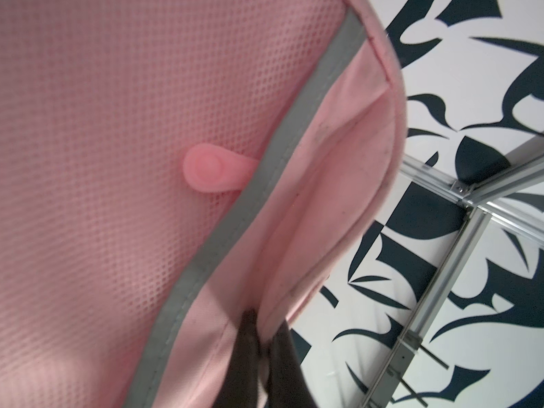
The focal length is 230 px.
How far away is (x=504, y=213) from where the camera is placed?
51.3 cm

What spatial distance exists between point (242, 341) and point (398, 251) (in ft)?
1.94

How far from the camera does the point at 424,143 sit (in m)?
0.52

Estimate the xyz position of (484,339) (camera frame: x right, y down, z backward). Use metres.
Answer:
(0.435, 0.261, -0.507)

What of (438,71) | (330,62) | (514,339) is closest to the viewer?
(330,62)

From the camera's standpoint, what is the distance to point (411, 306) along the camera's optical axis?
1.785 feet

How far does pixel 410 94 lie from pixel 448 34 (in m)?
0.12

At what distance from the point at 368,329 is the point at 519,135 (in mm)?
442

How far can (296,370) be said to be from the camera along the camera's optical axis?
0.07 m

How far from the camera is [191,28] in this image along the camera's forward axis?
2.21 inches

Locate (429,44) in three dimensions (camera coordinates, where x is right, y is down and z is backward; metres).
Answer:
(0.225, -0.214, -0.333)

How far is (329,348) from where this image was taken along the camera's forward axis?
0.56 m

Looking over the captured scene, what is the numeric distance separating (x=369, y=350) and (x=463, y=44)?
0.56m

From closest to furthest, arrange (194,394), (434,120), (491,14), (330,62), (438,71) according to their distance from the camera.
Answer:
1. (330,62)
2. (194,394)
3. (491,14)
4. (438,71)
5. (434,120)

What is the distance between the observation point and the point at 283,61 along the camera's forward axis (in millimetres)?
64

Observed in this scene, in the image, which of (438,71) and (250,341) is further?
(438,71)

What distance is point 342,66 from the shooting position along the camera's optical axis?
0.06 m

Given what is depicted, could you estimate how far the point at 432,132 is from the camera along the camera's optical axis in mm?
478

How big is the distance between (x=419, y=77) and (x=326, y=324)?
515 mm

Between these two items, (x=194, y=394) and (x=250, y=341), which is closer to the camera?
(x=250, y=341)

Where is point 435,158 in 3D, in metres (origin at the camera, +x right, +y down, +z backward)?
(0.369, -0.097, -0.537)

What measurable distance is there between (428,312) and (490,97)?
0.40 meters
